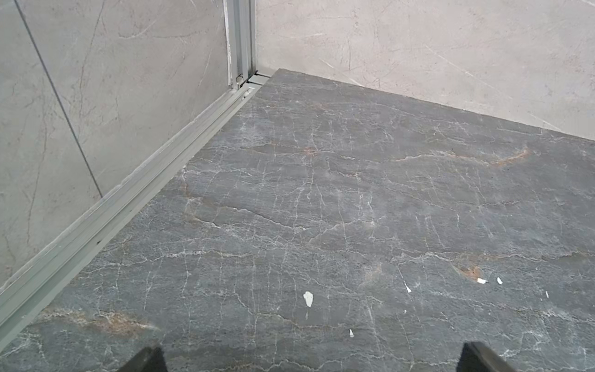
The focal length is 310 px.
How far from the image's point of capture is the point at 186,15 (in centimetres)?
39.1

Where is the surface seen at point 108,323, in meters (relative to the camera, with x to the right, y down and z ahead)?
(-0.111, 0.076, 0.188)

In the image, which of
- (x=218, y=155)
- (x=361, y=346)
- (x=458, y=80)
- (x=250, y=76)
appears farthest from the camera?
(x=250, y=76)

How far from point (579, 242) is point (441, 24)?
0.938 feet

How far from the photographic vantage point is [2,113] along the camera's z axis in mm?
232

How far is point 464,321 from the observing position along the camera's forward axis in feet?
0.646

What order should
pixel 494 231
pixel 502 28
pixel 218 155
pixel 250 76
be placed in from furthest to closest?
pixel 250 76 > pixel 502 28 > pixel 218 155 > pixel 494 231

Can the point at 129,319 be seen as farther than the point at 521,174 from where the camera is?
No

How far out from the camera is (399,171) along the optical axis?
1.016 feet

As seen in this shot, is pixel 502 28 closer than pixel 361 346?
No

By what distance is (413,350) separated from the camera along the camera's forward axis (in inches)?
7.20

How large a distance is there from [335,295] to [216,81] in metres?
0.373

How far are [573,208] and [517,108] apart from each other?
0.597 feet

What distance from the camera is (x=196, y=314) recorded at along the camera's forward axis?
19.4 cm

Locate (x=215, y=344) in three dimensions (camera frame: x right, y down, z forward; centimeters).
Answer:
(-4.7, 8.6, 18.1)

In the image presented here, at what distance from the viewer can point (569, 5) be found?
34.3 cm

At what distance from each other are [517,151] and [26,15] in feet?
1.545

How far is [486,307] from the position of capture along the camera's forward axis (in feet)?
0.672

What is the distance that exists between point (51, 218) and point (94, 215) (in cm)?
3.6

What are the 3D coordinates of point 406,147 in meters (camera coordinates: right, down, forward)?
(0.122, -0.041, 0.342)

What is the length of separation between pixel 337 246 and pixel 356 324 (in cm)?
5.8

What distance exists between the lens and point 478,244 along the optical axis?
0.245 m
